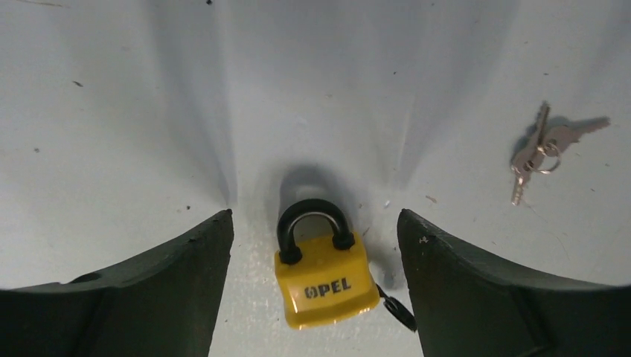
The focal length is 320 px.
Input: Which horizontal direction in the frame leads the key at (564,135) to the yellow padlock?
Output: Left
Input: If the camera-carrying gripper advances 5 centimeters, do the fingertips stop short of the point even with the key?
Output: No
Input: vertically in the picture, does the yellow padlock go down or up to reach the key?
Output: Up
